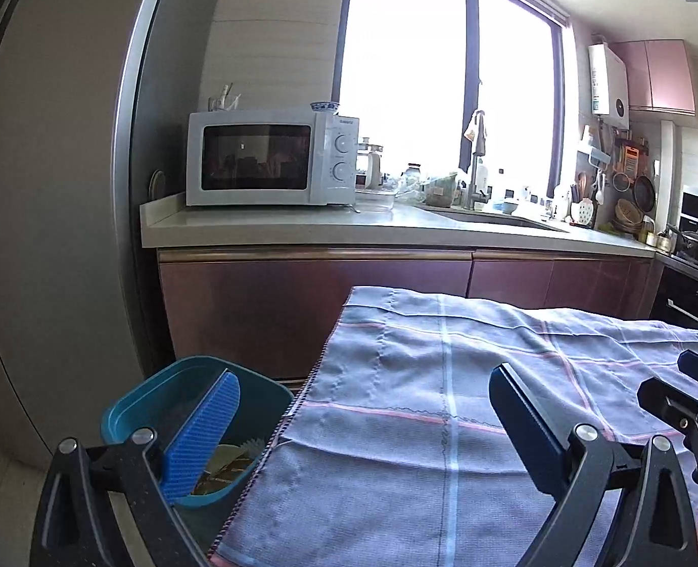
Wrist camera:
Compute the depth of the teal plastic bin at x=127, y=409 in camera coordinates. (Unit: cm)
27.4 centimetres.

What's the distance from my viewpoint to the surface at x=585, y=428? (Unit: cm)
5.8 centimetres.

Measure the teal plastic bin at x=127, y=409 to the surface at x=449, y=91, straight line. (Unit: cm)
160.4 centimetres.

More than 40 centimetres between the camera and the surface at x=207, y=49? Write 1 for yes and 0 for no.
1

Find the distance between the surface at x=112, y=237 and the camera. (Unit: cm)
42.1 centimetres.

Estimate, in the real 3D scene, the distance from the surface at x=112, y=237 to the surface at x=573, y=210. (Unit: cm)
201.4 centimetres.

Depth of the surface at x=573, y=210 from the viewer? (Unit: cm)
142.2 centimetres.

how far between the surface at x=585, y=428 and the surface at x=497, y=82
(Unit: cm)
178.9 centimetres.

